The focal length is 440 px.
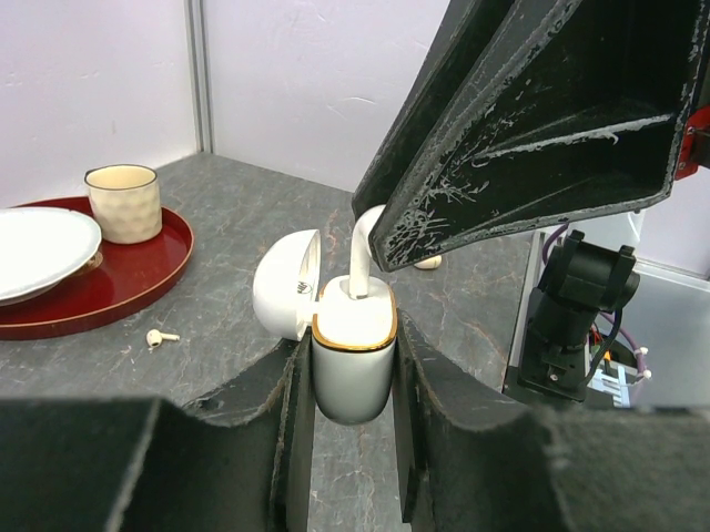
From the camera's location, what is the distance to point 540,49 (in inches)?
3.62

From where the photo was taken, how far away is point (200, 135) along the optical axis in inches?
37.83

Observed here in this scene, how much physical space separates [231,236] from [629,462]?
2.194 ft

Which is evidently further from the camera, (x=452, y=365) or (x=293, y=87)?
(x=293, y=87)

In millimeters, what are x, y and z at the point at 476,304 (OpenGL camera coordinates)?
(156, -49, -587)

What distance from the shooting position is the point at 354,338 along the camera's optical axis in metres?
0.107

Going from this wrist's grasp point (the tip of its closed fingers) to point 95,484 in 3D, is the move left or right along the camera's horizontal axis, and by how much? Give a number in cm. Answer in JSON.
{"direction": "left", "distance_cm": 1.7}

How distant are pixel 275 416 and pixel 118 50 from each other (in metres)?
0.863

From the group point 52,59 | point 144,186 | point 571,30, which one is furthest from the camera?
point 52,59

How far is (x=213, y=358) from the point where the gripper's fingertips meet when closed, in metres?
0.349

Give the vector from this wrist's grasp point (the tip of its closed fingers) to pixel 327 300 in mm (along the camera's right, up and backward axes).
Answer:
(-8, 9, 25)

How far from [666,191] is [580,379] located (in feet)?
1.360

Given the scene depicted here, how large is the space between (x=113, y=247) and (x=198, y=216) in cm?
14.3

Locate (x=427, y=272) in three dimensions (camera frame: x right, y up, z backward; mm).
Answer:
(97, -6, -638)

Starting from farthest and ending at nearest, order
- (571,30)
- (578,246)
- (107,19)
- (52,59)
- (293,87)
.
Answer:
(293,87) > (107,19) > (52,59) > (578,246) > (571,30)

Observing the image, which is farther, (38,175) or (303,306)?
(38,175)

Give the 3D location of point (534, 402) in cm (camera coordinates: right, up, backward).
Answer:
(17.9, -14.0, -44.7)

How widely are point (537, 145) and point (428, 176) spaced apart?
0.093 feet

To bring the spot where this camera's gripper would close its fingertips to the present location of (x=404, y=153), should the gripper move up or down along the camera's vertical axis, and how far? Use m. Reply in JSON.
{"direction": "up", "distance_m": 0.052}

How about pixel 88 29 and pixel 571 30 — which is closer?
pixel 571 30

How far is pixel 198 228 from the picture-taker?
0.669m

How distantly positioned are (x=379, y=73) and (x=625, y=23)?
0.721 m

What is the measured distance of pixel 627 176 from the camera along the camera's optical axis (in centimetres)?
12.0

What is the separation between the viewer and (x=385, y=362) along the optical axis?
0.359 ft

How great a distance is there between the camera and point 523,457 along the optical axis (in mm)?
37

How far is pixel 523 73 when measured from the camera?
0.101 m

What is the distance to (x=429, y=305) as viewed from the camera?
1.879 ft
